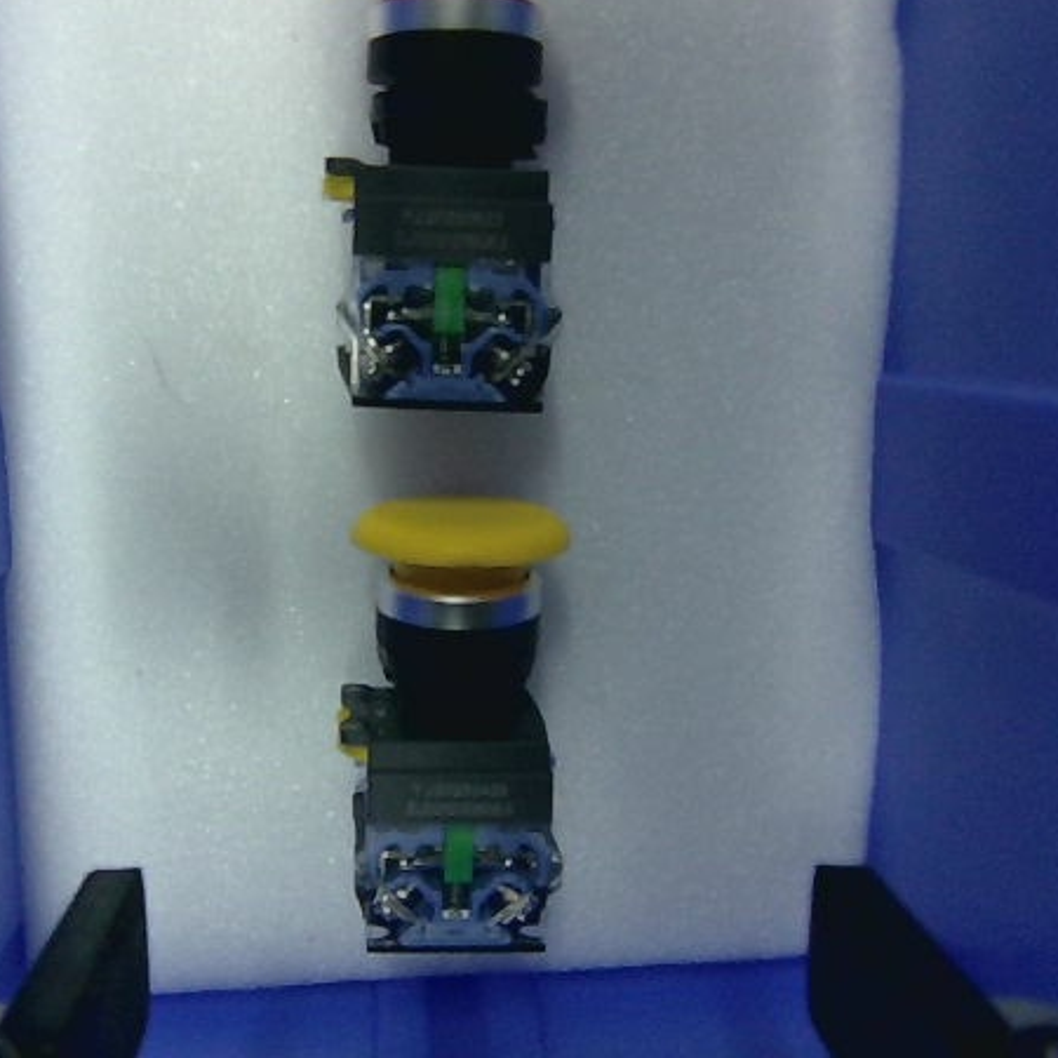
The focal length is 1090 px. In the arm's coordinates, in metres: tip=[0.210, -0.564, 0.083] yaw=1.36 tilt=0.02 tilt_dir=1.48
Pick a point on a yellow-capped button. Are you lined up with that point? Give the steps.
Yellow-capped button: pixel (414, 530)
Going straight down, the gripper lands at: (473, 811)
Offset right in the image ≈ -0.009 m
Offset up in the image ≈ 0.049 m
Image right, in the arm's axes = (cos(yaw), sin(yaw)) = (cos(1.36), sin(1.36)) = (0.209, 0.978)
Image up, in the arm's axes = (-sin(yaw), cos(yaw)) = (-0.978, 0.209)
Move = offset right × image right + offset up × image up = -0.009 × (0.209, 0.978) + 0.049 × (-0.978, 0.209) = (-0.050, 0.001) m
Target = tip + move = (0.210, -0.564) + (-0.050, 0.001) = (0.160, -0.563) m
Length of the move = √((-0.050)² + 0.001²) = 0.050 m
Lined up (within 0.02 m)? 0.050 ≥ 0.02, so no
